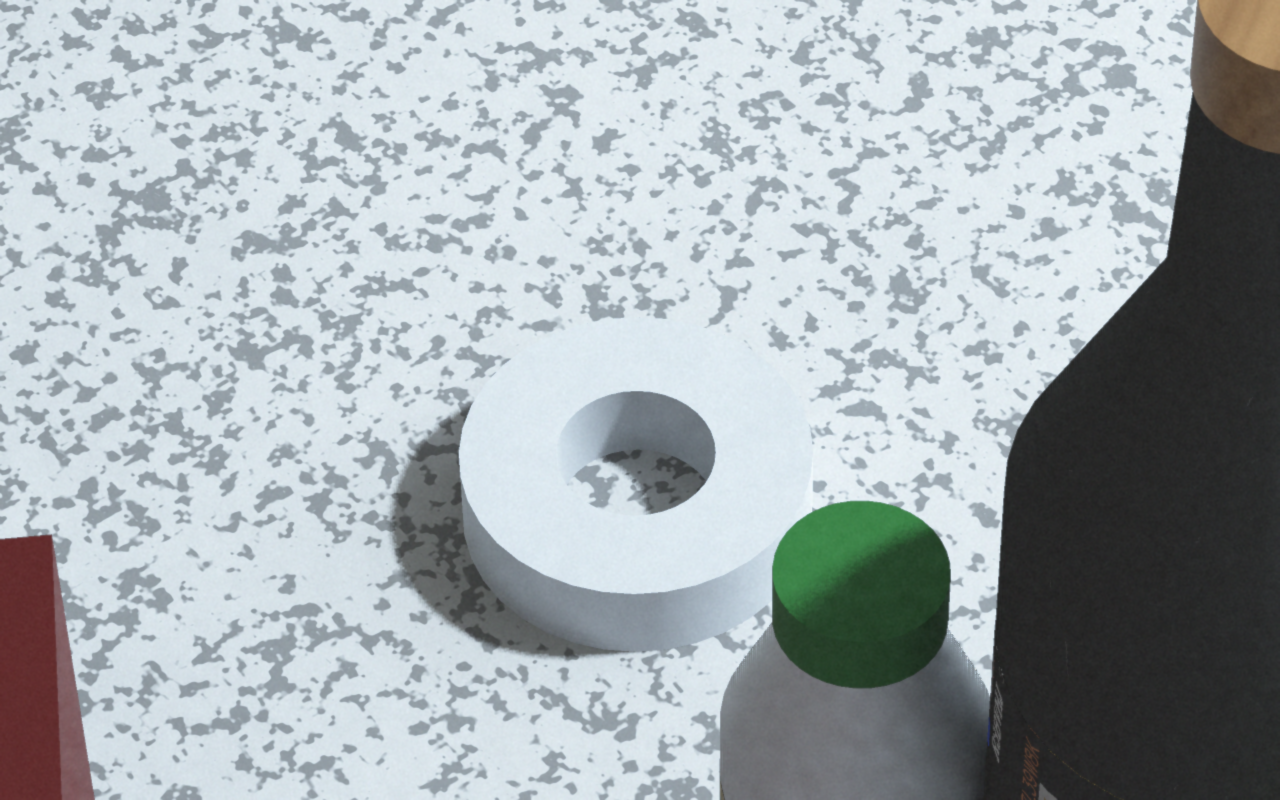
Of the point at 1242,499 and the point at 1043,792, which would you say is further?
the point at 1043,792

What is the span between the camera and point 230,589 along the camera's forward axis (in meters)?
1.069

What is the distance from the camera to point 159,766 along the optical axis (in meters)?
1.041

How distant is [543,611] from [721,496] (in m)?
0.042

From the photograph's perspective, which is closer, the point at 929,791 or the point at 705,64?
the point at 929,791

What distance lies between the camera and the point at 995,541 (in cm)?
107.4

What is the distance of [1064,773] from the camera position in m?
0.858

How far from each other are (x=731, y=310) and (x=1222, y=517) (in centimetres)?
31.6

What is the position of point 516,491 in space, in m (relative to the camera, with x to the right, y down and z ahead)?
(-0.025, 0.018, 1.059)

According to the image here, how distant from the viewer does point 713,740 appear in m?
1.044

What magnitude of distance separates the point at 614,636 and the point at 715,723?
2.7 cm

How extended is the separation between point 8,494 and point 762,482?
6.11 inches

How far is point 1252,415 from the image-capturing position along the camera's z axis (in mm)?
798

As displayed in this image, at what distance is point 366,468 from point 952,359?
0.124 m

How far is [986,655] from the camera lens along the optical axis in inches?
41.56

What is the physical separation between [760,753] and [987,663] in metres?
0.151

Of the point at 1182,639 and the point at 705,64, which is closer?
the point at 1182,639

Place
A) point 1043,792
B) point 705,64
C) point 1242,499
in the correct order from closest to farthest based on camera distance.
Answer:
point 1242,499
point 1043,792
point 705,64

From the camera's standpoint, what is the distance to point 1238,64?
749mm

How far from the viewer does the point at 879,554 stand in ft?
2.932

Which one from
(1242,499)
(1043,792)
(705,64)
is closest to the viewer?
(1242,499)

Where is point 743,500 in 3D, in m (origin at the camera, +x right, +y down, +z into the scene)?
(0.021, 0.020, 1.057)

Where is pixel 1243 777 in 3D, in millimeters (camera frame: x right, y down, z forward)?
(95, 59, 837)
